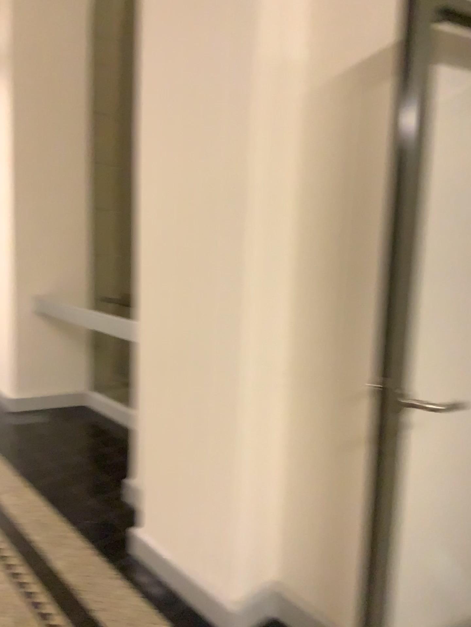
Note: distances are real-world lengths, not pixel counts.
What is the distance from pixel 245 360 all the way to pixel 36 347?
2.91 m

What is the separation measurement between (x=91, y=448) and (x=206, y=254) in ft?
7.22

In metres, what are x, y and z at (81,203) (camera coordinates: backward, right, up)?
(-4.40, -1.30, 0.91)

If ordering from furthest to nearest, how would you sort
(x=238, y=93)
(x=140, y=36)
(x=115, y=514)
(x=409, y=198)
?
1. (x=115, y=514)
2. (x=140, y=36)
3. (x=238, y=93)
4. (x=409, y=198)

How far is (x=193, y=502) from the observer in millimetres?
2121

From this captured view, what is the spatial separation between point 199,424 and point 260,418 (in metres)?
0.28

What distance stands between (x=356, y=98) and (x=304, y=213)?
41 centimetres

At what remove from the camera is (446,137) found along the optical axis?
1589 millimetres

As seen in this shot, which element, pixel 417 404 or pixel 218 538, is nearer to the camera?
pixel 417 404

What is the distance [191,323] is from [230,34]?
1.04 metres

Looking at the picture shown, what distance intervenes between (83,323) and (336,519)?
7.75 ft

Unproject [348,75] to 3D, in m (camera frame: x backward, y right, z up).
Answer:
(-1.72, 0.37, 0.77)

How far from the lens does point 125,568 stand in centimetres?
235

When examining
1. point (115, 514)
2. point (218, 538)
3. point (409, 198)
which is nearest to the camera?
point (409, 198)

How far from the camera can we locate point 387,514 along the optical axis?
4.82 feet

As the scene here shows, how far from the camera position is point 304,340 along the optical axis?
1.94m

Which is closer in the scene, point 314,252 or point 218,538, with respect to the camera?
point 314,252

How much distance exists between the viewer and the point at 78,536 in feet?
8.43

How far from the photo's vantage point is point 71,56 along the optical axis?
4.18 meters

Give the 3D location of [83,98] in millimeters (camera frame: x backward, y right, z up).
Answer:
(-4277, -1248, 1744)

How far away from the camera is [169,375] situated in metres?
2.18

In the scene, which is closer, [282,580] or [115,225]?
[282,580]

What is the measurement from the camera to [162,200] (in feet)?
7.09
